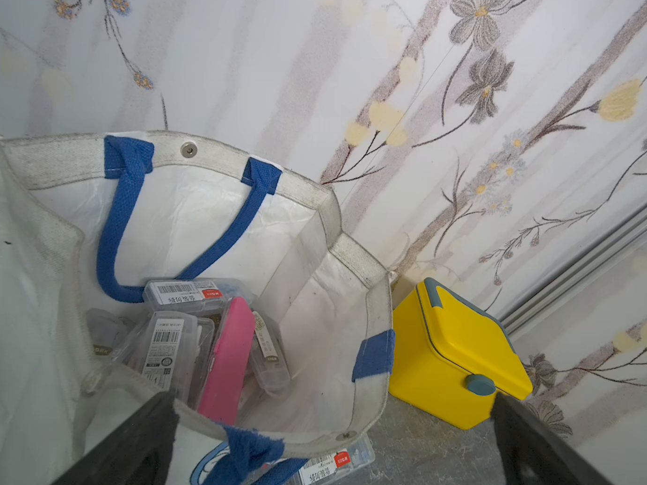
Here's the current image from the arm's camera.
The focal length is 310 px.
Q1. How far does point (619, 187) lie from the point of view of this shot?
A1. 0.638 m

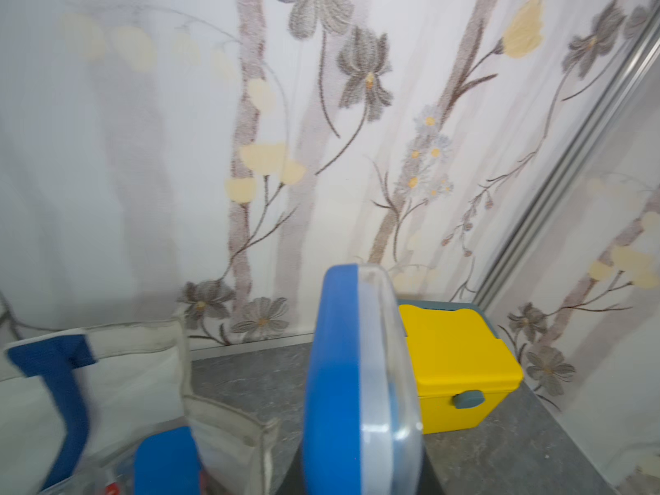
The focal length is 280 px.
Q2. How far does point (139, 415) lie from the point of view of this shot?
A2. 0.294 m

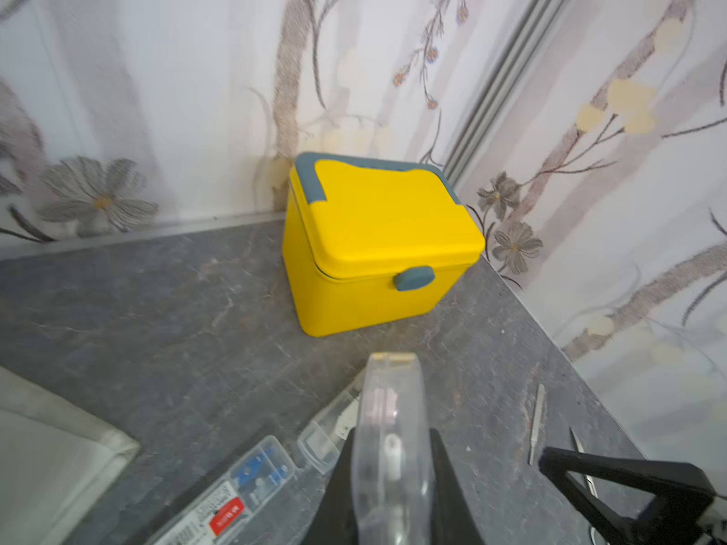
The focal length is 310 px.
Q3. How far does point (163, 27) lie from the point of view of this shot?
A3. 0.295 m

